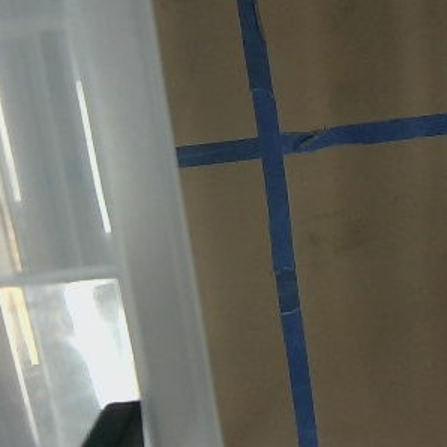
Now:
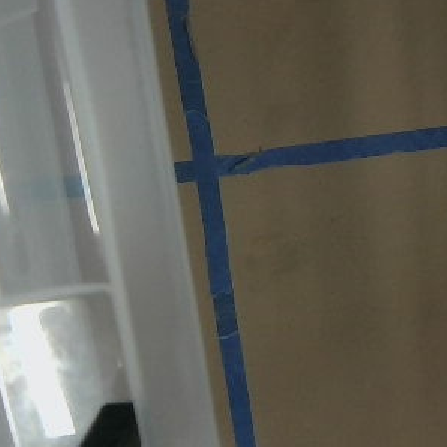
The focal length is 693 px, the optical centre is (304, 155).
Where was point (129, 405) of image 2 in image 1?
on the gripper
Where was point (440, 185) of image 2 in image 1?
out of view
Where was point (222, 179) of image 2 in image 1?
[287, 157]
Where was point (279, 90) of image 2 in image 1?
[344, 69]
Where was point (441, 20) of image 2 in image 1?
out of view
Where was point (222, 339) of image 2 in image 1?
[284, 316]
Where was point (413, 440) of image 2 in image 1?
out of view
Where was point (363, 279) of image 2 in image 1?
[424, 259]
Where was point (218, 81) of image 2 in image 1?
[284, 60]
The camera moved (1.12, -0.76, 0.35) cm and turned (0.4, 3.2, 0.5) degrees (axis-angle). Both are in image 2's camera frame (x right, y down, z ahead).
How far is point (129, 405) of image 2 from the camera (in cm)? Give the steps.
Match in image 1: it moves with the camera, so can't triangulate
Depth ≈ 14.0 cm
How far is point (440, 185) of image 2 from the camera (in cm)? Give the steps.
Match in image 1: out of view, so can't triangulate
Depth ≈ 32.3 cm
